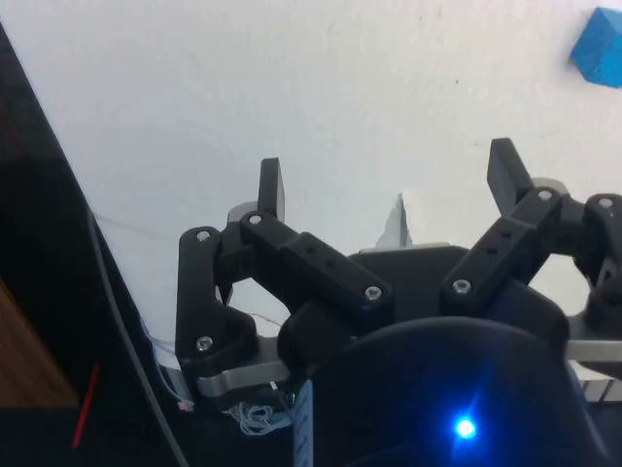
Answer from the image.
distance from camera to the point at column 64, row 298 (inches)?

Depth: 49.6 inches.

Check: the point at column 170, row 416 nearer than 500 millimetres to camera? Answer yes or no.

no

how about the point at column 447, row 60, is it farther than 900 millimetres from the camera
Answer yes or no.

no

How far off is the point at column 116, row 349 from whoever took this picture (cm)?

It's about 121.9 centimetres away.

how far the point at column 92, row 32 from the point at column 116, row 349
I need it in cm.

I get 80.7 centimetres.

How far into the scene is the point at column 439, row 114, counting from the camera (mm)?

About 614 millimetres.

